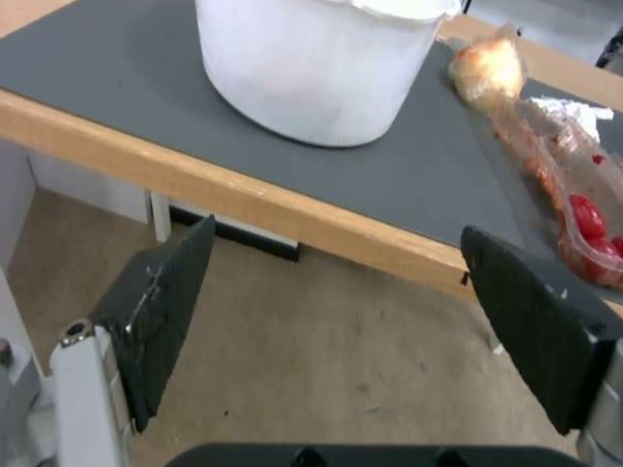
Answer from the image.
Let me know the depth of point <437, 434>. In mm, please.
935 millimetres
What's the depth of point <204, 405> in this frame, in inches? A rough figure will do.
33 inches
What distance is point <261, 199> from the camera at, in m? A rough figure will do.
0.22 metres
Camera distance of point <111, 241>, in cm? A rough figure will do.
106 centimetres
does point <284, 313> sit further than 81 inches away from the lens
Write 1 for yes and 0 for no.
0
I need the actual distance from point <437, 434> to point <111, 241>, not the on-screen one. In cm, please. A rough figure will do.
112 centimetres
